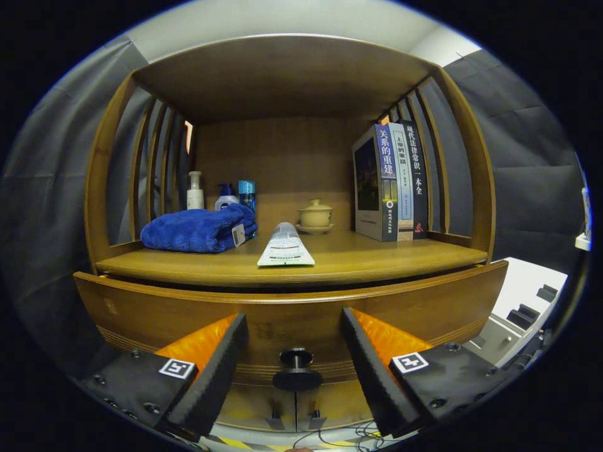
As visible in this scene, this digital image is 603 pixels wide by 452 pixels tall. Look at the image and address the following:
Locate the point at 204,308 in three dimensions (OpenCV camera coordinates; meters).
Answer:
(-0.078, 0.076, 0.141)

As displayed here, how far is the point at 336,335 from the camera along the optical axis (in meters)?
0.146

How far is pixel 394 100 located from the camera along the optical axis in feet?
1.257

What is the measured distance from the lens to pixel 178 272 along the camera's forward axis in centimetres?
17.6

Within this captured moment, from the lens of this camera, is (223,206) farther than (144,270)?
Yes

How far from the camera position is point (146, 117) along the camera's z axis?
0.257 m

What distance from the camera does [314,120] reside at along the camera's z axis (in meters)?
0.519

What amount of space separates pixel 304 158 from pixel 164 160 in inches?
13.85

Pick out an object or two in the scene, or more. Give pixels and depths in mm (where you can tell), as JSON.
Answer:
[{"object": "black round knob", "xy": [296, 370]}, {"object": "saucer", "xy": [316, 230], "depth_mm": 455}, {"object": "white tube", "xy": [284, 245], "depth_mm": 252}, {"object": "folded blue towel", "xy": [195, 229], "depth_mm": 272}, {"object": "countertop", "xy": [387, 254], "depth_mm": 248}]

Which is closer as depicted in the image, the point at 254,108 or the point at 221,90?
the point at 221,90

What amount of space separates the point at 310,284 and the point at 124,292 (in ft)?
0.618

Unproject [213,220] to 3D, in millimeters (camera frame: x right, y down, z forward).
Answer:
(-131, -11, 290)

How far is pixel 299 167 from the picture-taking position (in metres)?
0.529

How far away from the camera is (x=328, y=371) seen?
5.69 inches

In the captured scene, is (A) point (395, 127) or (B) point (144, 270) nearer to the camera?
(B) point (144, 270)

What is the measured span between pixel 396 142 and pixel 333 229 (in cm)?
30.4

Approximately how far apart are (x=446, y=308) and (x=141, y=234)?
458 millimetres

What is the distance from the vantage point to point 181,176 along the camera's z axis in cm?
45.0
